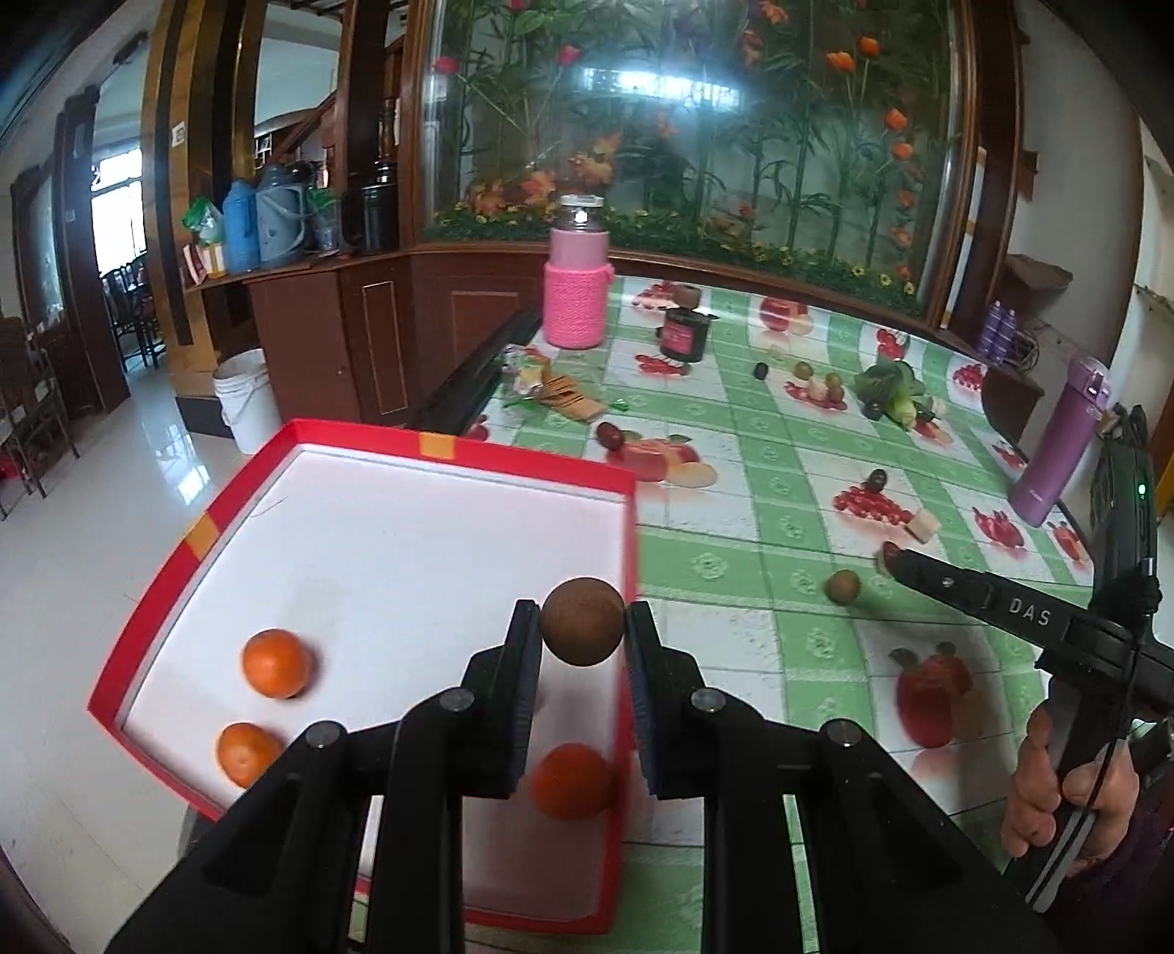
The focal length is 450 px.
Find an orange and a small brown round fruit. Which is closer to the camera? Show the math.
Orange: at (275, 660), depth: about 15.4 cm
Small brown round fruit: at (580, 621), depth: about 11.1 cm
Depths: 11.1 < 15.4
Closer to the camera: small brown round fruit
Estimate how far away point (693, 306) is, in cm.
48.9
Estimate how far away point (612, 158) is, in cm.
105.1
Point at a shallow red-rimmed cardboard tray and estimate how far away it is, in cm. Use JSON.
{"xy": [397, 548], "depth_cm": 25.0}
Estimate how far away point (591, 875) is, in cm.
13.3
